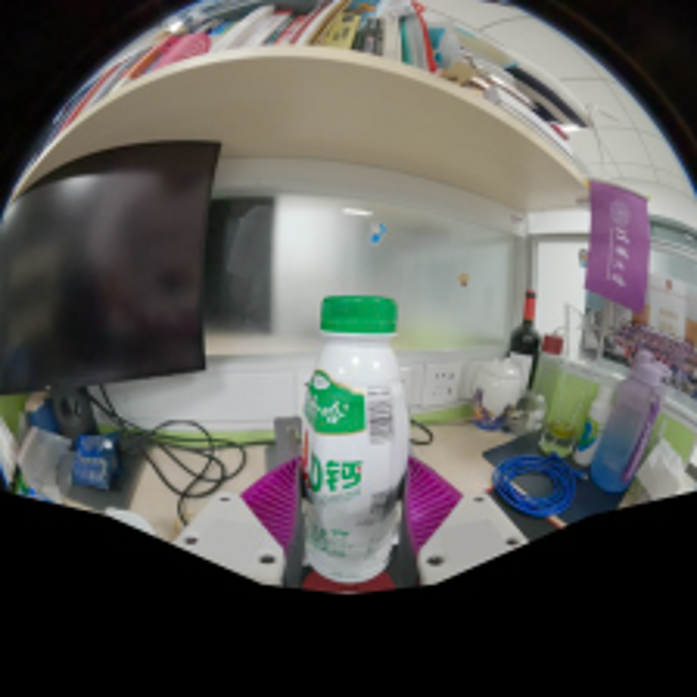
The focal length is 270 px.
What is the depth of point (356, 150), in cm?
32.1
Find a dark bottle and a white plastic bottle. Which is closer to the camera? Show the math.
Dark bottle: pixel (524, 346), depth ≈ 47.2 cm
White plastic bottle: pixel (356, 418), depth ≈ 10.4 cm
Depths: 10.4 < 47.2
Answer: white plastic bottle
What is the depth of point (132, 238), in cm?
22.5
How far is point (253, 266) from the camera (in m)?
0.376
